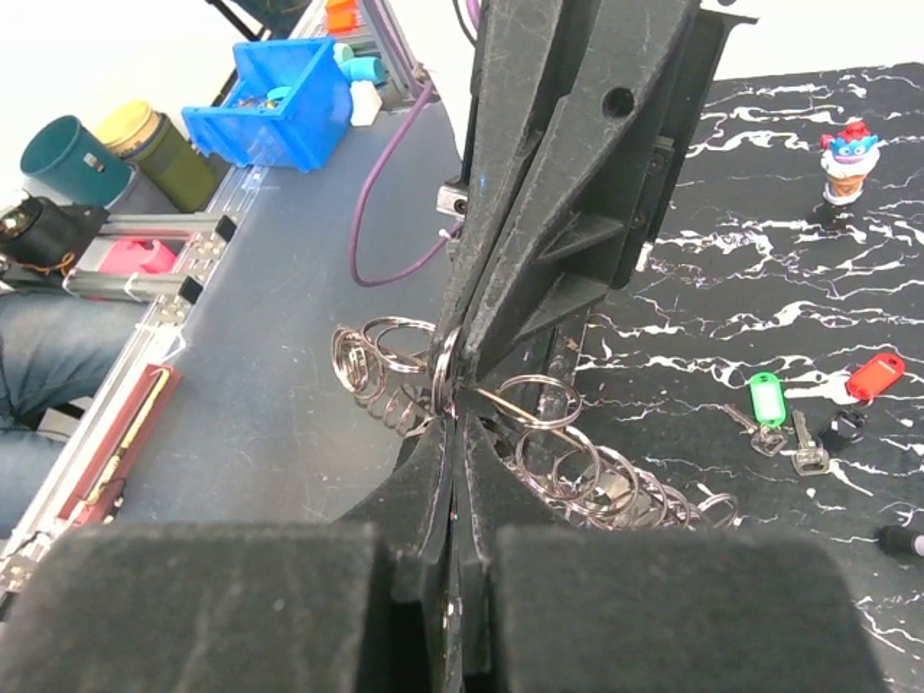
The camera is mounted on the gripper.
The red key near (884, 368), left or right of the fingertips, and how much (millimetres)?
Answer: 334 mm right
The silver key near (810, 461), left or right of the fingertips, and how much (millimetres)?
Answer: 268 mm right
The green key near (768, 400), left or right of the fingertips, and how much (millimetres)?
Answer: 251 mm right
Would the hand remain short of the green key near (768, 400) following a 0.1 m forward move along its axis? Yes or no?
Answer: yes
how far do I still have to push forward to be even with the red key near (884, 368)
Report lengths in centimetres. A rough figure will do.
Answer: 20 cm
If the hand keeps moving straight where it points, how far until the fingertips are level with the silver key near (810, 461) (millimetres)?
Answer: 134 mm
